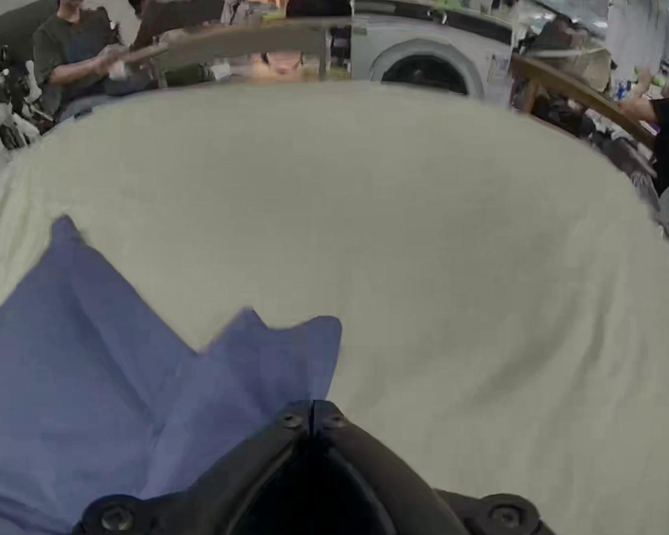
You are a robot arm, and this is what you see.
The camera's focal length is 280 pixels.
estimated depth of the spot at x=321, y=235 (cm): 21.6
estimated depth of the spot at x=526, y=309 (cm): 17.8
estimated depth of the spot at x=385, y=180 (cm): 27.6
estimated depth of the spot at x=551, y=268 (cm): 20.8
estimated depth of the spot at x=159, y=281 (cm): 17.7
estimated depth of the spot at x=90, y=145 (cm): 39.9
